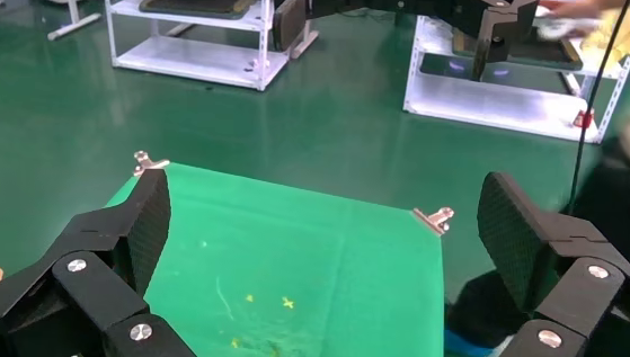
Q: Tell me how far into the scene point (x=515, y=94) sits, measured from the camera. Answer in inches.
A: Approximately 111.8 in.
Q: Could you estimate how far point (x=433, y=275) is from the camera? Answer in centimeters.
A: About 77.6 cm.
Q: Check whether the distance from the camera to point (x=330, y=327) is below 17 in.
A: Nope.
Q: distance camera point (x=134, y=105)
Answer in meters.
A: The depth is 2.566 m.
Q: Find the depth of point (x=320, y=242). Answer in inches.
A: That's 31.9 in.
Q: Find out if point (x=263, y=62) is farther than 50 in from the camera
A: Yep.
